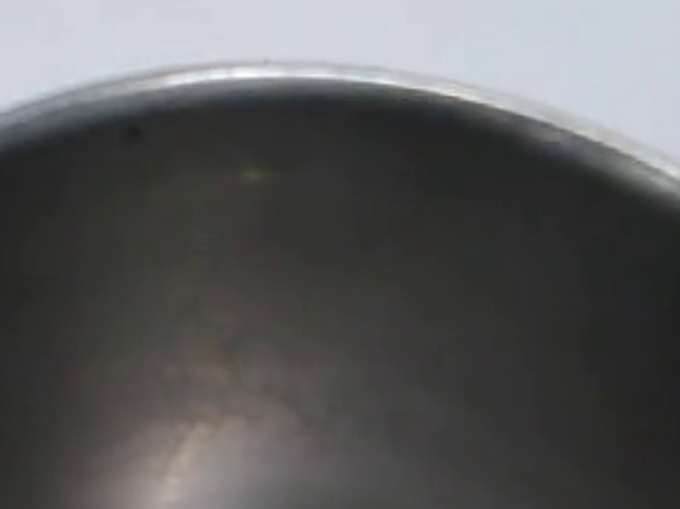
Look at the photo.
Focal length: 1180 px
Input: Check if pixel <573, 70> is closer to camera than pixel <551, 430>. Reply YES or NO.
Output: NO
Input: please estimate depth for pixel <6, 37>
Report lengths in centimeters. Digits only.
Output: 25.6
Input: From the viewpoint of this shot, is pixel <472, 18> under 11cm away? Reply YES or NO.
Output: NO
Input: How far away does pixel <162, 123> sit from the point where this was shot? Report lengths in centimeters. Digits only.
Output: 10.1
Input: Find the depth of pixel <671, 349>. Report lengths in centimeters. Digits only.
Output: 10.4
Input: How long would a straight line from pixel <162, 123> to pixel <669, 452> be? Report lengths in centimeters. Digits only.
Output: 5.3
Input: Is pixel <669, 452> out past 6.9cm from the camera? Reply YES or NO.
Output: YES
Input: How far is pixel <551, 430> away from pixel <6, 37>? Report lengths in centimeters. Digits only.
Output: 18.1
